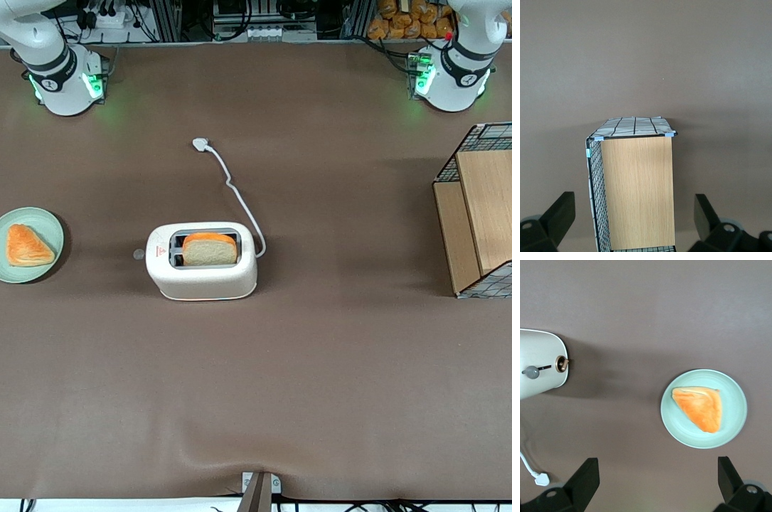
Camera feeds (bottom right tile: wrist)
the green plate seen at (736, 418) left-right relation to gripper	right
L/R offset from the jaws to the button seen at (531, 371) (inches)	9.6 to the left
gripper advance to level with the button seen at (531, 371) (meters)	0.210
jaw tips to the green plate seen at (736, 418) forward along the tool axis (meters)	0.324
